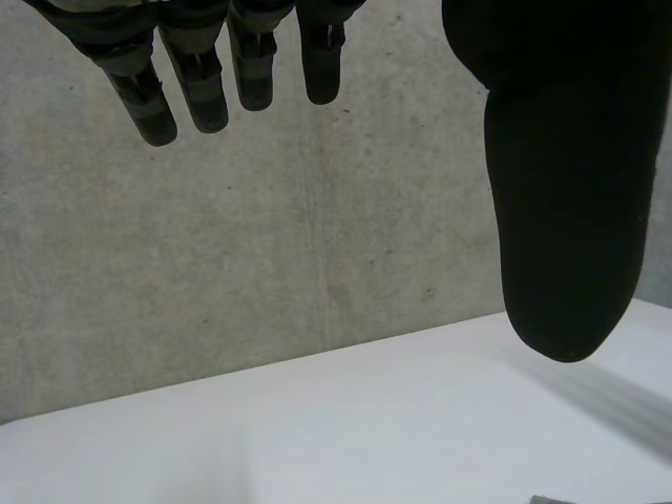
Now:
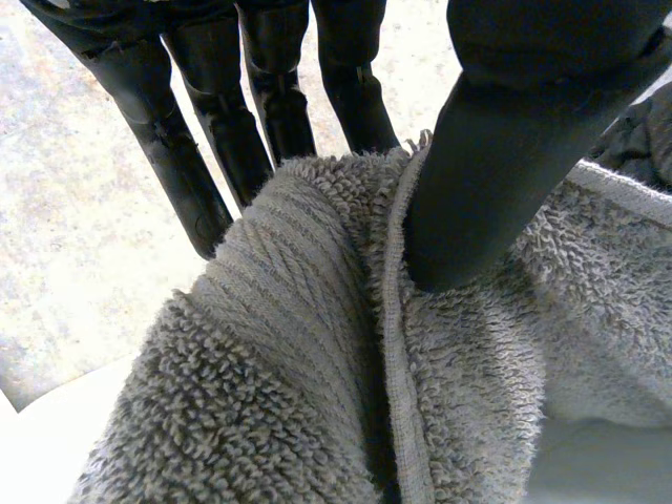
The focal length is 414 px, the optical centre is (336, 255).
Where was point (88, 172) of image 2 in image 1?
[113, 221]
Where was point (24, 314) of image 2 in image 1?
[11, 340]
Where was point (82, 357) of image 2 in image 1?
[54, 393]
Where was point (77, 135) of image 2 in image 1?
[113, 186]
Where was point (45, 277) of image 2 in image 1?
[43, 309]
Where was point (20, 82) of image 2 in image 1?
[76, 129]
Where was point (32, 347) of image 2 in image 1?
[8, 373]
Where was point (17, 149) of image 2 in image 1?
[54, 187]
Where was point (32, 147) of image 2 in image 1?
[68, 188]
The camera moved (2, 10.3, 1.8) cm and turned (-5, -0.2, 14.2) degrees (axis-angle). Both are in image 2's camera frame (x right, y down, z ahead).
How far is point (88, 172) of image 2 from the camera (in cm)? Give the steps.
In image 1: (113, 221)
Lens distortion: small
Corrected for the turn = (113, 221) rotated by (5, 0.2, -14.2) degrees = (108, 241)
Parallax in y = 241 - 172 = 69 px
Pixels from centre = 241 - 255 = -14 px
Depth = (focal length * move down - pixels from centre * move ahead) / parallax = (414 * 10.3 - (-14) * 1.8) / 69 = (4264.2 - (-25.2)) / 69 = 4289.4 / 69 = 62.2 cm
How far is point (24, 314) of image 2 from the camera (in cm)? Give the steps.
In image 1: (11, 340)
Lens distortion: small
Corrected for the turn = (11, 340) rotated by (5, 0.2, -14.2) degrees = (46, 378)
Parallax in y = 378 - 314 = 64 px
Pixels from centre = 378 - 255 = 123 px
Depth = (focal length * move down - pixels from centre * move ahead) / parallax = (414 * 10.3 - 123 * 1.8) / 64 = (4264.2 - 221.4) / 64 = 4042.8 / 64 = 63.2 cm
